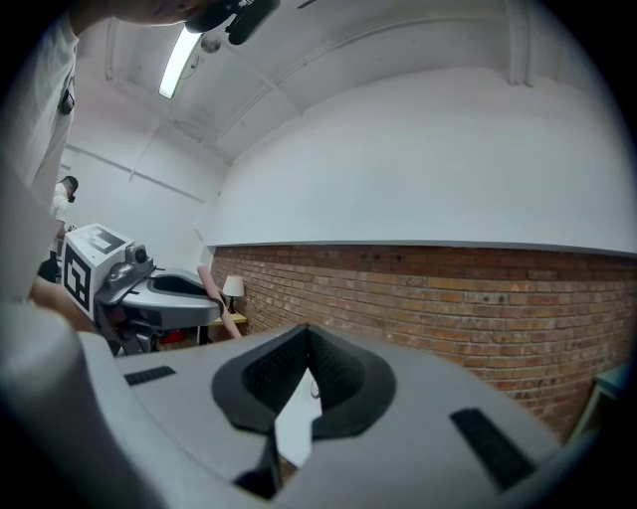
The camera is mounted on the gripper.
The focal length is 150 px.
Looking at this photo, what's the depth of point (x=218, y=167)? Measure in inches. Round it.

The estimated depth of point (x=218, y=167) from the camera is 84 inches.

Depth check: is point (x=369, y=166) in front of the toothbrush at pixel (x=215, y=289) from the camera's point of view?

no

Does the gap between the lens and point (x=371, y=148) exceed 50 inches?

no

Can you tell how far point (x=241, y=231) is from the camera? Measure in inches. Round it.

Seen from the camera, point (x=241, y=231) lies at a depth of 55 inches.

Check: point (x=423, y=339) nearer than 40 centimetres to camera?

no

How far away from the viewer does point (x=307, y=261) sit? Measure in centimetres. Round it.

The distance from the camera to point (x=307, y=261) is 103 centimetres.

